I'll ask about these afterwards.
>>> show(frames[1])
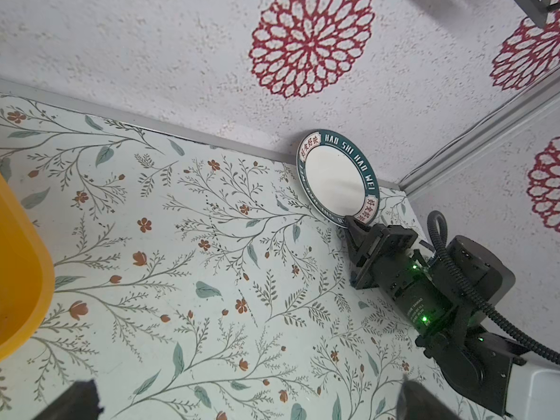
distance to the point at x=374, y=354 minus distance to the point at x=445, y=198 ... -31 cm
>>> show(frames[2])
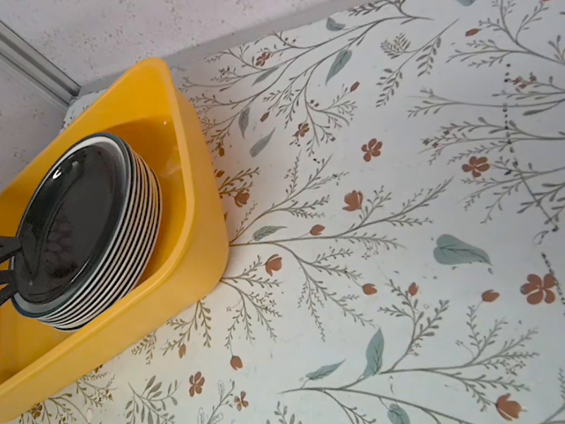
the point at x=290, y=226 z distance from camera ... 37 cm
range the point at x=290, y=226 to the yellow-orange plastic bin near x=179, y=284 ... 10 cm
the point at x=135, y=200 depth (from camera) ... 39 cm
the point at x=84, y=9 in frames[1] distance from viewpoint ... 33 cm
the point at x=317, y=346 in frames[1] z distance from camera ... 41 cm
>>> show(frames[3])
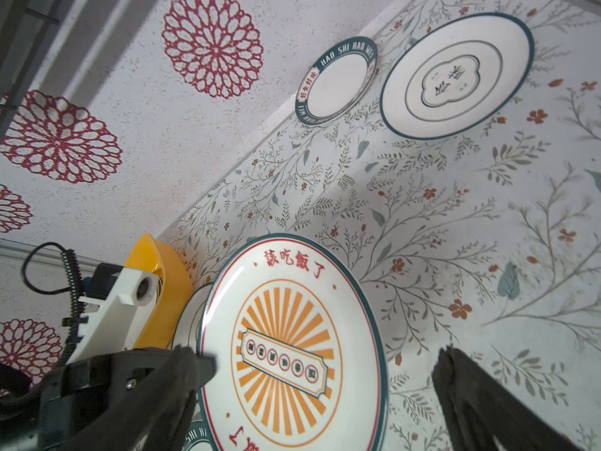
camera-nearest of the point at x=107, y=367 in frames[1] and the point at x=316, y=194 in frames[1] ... The point at x=107, y=367 in frames[1]
